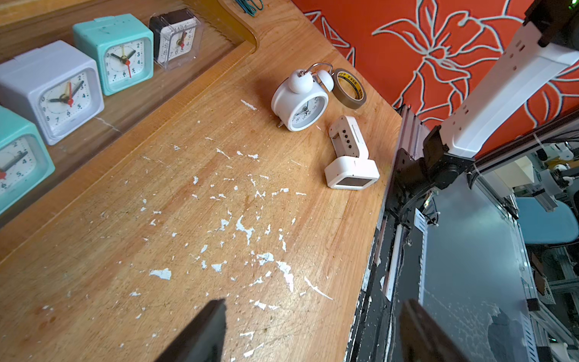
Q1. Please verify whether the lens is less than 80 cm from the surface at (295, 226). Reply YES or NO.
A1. YES

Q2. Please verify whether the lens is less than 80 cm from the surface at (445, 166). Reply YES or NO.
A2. YES

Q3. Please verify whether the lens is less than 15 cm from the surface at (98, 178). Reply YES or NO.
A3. NO

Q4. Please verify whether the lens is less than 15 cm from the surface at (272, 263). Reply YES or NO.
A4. NO

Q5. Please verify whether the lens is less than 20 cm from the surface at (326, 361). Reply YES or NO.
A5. NO

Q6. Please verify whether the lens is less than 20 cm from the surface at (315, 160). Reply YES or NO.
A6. NO

